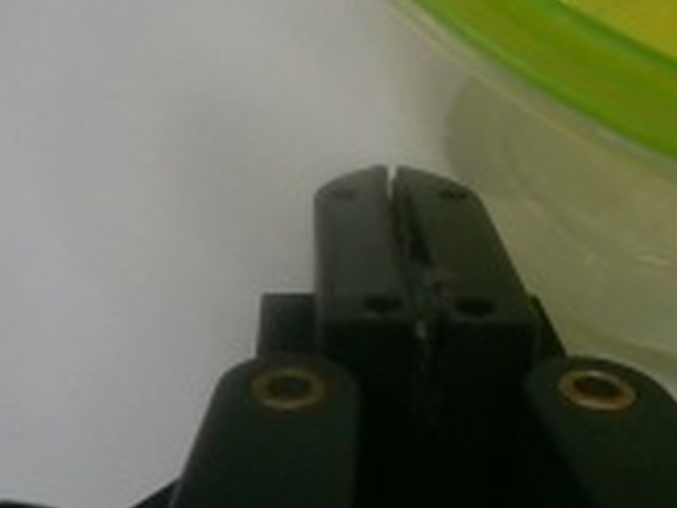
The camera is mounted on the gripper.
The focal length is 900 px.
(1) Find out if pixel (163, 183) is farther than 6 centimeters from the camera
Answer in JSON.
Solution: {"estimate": true}
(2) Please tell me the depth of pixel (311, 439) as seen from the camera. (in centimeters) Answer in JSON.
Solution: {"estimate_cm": 6.6}
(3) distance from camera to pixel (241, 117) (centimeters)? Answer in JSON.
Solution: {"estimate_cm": 14.0}
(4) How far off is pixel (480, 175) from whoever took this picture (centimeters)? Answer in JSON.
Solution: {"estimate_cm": 12.3}
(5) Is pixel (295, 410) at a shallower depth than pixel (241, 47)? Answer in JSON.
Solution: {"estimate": true}
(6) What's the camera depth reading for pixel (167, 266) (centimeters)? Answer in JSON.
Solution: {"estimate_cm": 13.0}
